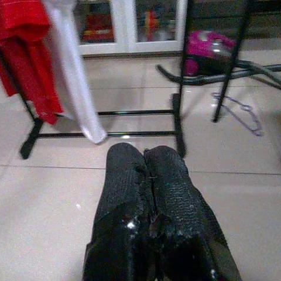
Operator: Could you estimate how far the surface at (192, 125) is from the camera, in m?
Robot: around 1.031 m
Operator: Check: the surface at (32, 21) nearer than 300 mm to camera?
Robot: no
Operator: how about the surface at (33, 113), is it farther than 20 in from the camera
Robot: yes
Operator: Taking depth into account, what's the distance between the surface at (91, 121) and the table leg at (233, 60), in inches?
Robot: around 21.4 in
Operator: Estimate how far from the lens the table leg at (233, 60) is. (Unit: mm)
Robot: around 818 mm
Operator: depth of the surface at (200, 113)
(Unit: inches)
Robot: around 42.6 in
